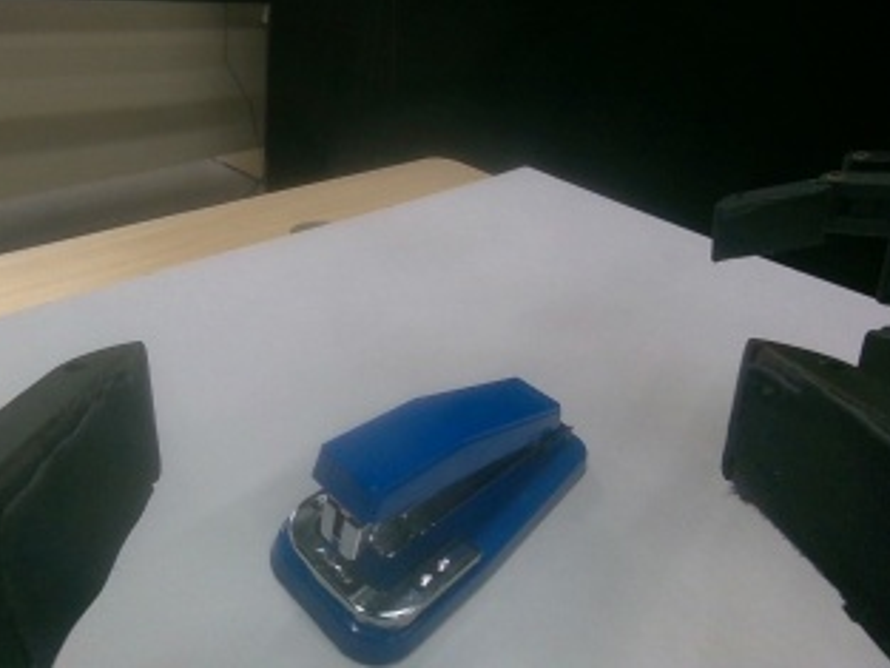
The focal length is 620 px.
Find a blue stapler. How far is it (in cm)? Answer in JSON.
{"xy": [447, 476], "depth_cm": 19.0}
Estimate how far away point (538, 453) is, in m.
0.246
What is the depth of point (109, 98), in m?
1.436
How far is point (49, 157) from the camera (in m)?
1.393
